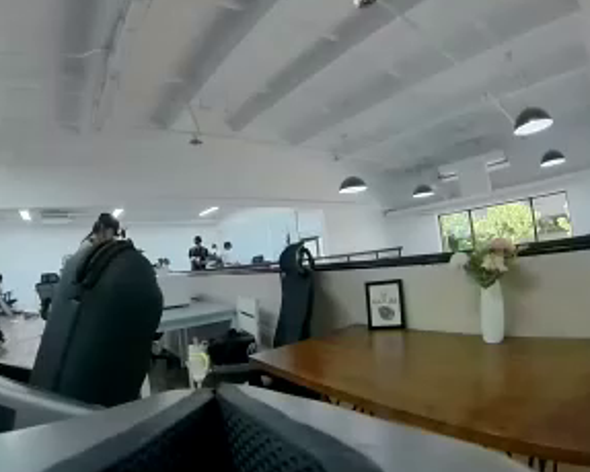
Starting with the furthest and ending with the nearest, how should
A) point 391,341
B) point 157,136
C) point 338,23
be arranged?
point 157,136 → point 338,23 → point 391,341

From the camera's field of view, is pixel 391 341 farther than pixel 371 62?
No

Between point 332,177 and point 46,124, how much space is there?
5220 millimetres

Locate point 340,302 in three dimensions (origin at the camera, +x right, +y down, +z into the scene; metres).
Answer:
(0.228, 0.329, 1.550)

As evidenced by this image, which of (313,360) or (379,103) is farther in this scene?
(379,103)

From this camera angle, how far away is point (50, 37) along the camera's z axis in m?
2.155

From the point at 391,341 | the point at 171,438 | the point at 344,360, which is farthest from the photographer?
the point at 391,341

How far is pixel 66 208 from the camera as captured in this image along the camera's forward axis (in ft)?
12.229

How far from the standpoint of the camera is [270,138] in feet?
18.473

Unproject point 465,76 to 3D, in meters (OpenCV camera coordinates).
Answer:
(2.706, -2.380, 4.385)

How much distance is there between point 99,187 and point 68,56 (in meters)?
2.052

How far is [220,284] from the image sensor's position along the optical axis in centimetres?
242.1

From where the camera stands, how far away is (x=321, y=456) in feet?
0.205

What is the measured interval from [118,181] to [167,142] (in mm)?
1060

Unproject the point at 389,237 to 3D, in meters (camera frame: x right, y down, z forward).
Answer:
(1.967, 0.022, 6.544)

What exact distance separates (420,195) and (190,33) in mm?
5354

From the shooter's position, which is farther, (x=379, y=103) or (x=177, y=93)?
(x=379, y=103)

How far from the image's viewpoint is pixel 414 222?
664.0 cm

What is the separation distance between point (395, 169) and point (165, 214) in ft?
16.219

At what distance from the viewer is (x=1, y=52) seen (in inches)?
78.01

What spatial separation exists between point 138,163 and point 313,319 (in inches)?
158.77

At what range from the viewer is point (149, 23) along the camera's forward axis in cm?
257.1

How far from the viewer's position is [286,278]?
1.759 m
